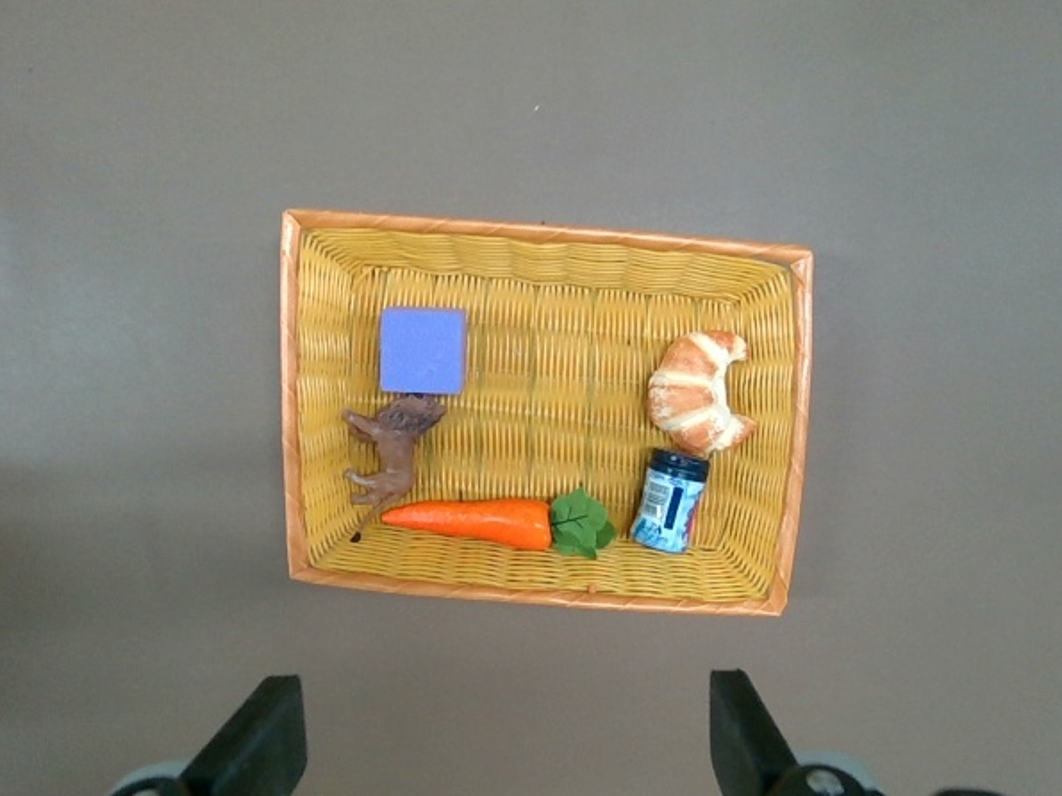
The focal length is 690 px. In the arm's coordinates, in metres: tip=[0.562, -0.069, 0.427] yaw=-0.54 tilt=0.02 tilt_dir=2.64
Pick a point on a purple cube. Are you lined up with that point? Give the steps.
Purple cube: at (422, 339)
Going straight down, the gripper lands at: (548, 444)
Gap right in the picture ≈ -0.091 m
Gap up in the picture ≈ 0.087 m
Picture right, in the arm's axes = (cos(yaw), sin(yaw)) = (cos(-0.54), sin(-0.54)) = (0.858, -0.514)
Picture up, in the arm's axes = (-sin(yaw), cos(yaw)) = (0.514, 0.858)
Move = gap right × picture right + gap up × picture up = -0.091 × (0.858, -0.514) + 0.087 × (0.514, 0.858) = (-0.033, 0.121) m
New position = tip + move = (0.562, -0.069) + (-0.033, 0.121) = (0.529, 0.052) m
Distance to move = √((-0.033)² + 0.121²) = 0.125 m
Lined up (within 0.02 m)? 0.125 ≥ 0.02, so no
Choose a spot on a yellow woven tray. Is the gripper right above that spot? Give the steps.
Yellow woven tray: at (577, 311)
Going straight down, the gripper lands at: (548, 444)
Gap right in the picture ≈ 0.025 m
Gap up in the picture ≈ 0.110 m
Picture right, in the arm's axes = (cos(yaw), sin(yaw)) = (cos(-0.54), sin(-0.54)) = (0.858, -0.514)
Picture up, in the arm's axes = (-sin(yaw), cos(yaw)) = (0.514, 0.858)
Move = gap right × picture right + gap up × picture up = 0.025 × (0.858, -0.514) + 0.110 × (0.514, 0.858) = (0.078, 0.082) m
New position = tip + move = (0.562, -0.069) + (0.078, 0.082) = (0.640, 0.013) m
Distance to move = √(0.078² + 0.082²) = 0.113 m
Lined up (within 0.02 m)? 0.113 ≥ 0.02, so no
